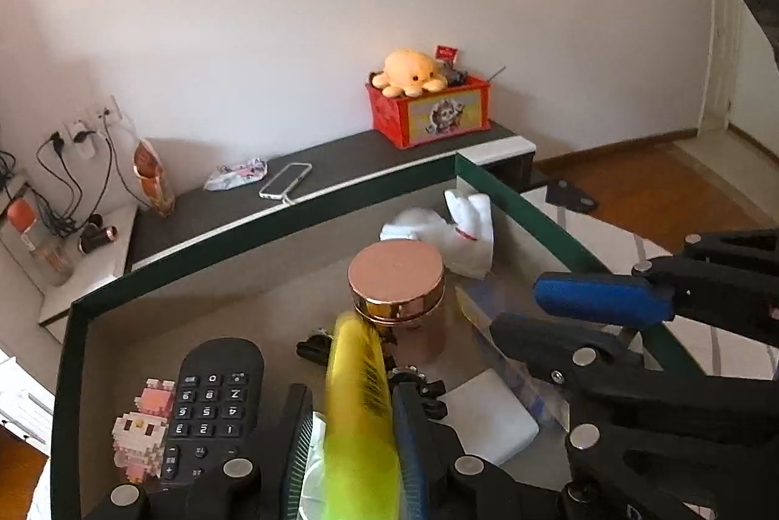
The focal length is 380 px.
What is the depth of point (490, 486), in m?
0.068
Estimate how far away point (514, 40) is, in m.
1.068
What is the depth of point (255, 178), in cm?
101.2
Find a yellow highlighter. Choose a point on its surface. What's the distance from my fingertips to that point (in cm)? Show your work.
Where the fingertips would meet: pixel (347, 396), depth ≈ 13.1 cm
Yellow highlighter: pixel (362, 477), depth ≈ 8.7 cm
Forward = object depth - fingertip depth = 8.7 - 13.1 = -4.4 cm
Right of the fingertips ≈ 0.4 cm
Down from the fingertips ≈ 1.0 cm
Straight-line distance = √(forward² + right² + down²) = √((-4.4)² + 0.4² + 1.0²) = 4.5 cm
